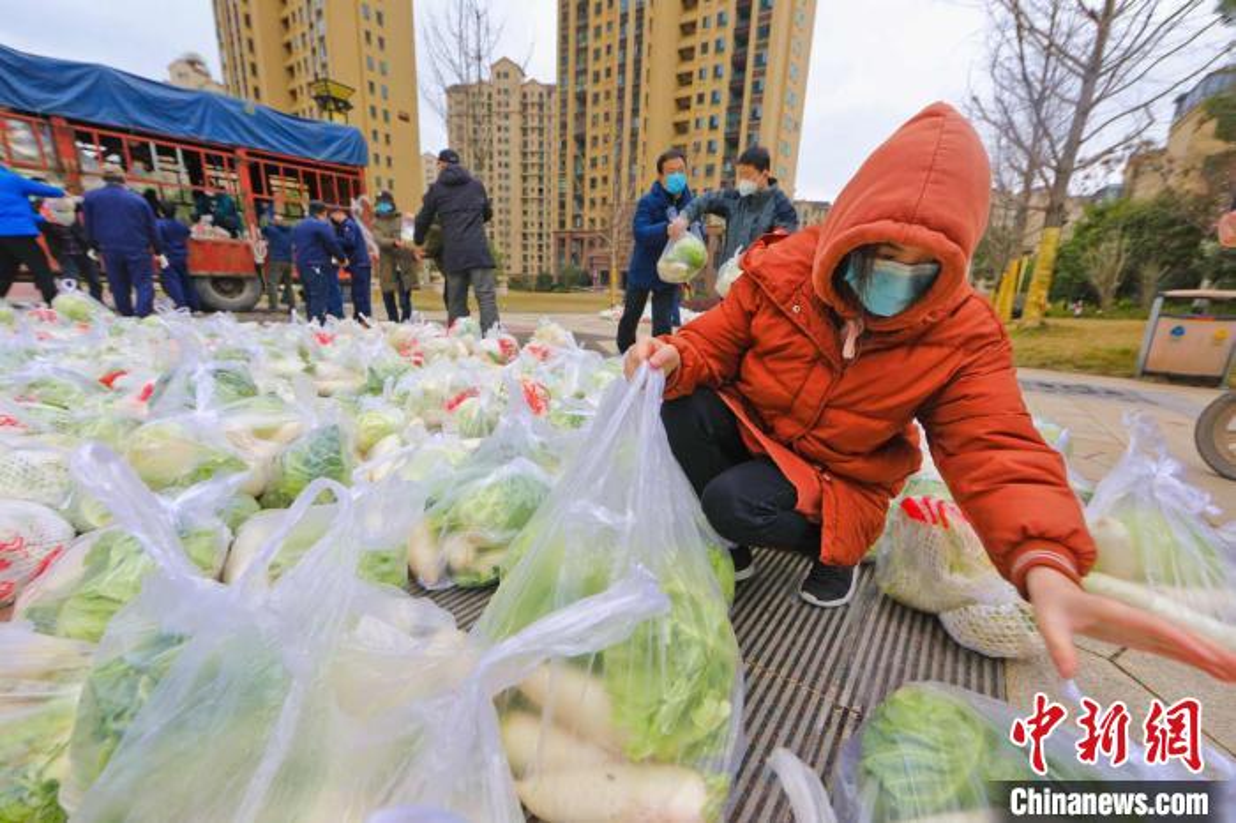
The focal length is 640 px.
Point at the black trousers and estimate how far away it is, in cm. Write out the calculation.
Pixel: (735, 477)
Edges: (671, 401), (813, 557)
Size in pixels = sqrt((813 - 671)^2 + (557 - 401)^2) = 211 px
Physical size: about 47.3 cm
Depth = focal length * physical size / size in pixels = 640 * 47.3 / 211 = 143.5 cm
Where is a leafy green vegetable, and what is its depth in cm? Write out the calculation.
Pixel: (115, 703)
Edges: (71, 774), (161, 634)
Size in pixels = sqrt((161 - 71)^2 + (774 - 634)^2) = 166 px
Physical size: about 23.1 cm
Depth = focal length * physical size / size in pixels = 640 * 23.1 / 166 = 89.1 cm
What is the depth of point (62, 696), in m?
0.954
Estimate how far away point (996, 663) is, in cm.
139.8
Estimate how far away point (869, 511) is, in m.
1.417
